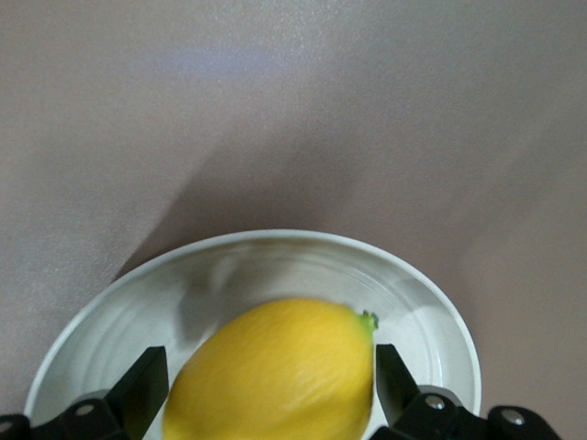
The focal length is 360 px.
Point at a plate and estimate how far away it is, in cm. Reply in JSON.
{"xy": [170, 302], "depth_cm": 15.5}
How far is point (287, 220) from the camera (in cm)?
15.9
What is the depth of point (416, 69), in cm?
14.8
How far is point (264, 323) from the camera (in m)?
0.135
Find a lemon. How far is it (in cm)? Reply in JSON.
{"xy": [284, 373], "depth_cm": 12.0}
